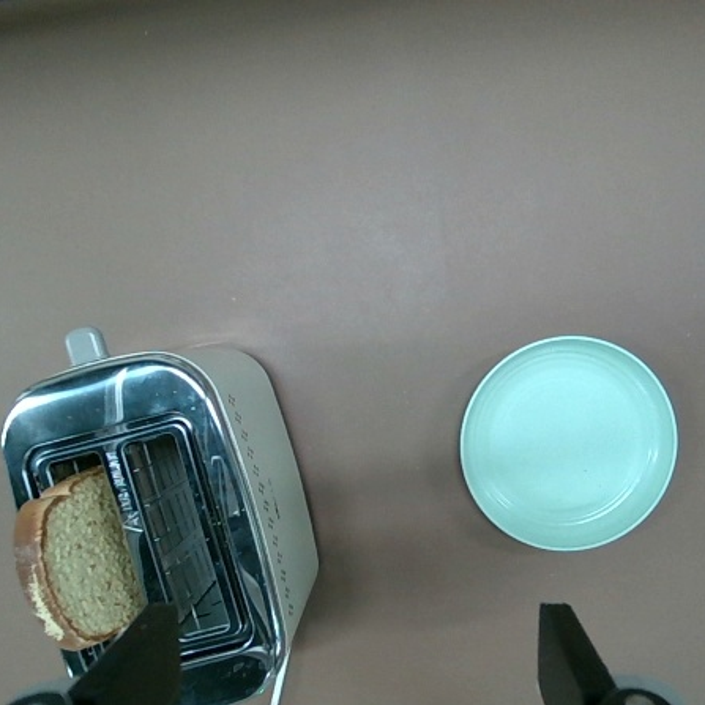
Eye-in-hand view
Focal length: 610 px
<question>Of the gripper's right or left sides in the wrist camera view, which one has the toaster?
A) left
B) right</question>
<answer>A) left</answer>
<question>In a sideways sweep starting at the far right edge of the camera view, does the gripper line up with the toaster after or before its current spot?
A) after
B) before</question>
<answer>A) after</answer>
